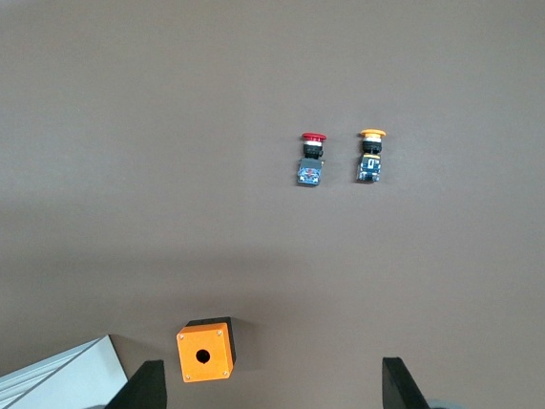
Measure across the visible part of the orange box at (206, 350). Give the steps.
Physical size: about 9.1 cm
Opposite edges: (203, 320), (209, 379)
Apparent size = sqrt((209 - 203)^2 + (379 - 320)^2) = 59 px
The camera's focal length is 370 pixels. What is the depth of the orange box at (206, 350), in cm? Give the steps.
Distance from the camera = focal length * physical size / apparent size = 370 * 9.1 / 59 = 57.1 cm
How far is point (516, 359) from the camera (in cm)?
61.7
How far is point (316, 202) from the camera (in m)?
0.598
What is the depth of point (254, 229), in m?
0.603
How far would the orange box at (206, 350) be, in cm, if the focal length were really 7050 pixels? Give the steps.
Distance from the camera = focal length * physical size / apparent size = 7050 * 9.1 / 59 = 1087.4 cm
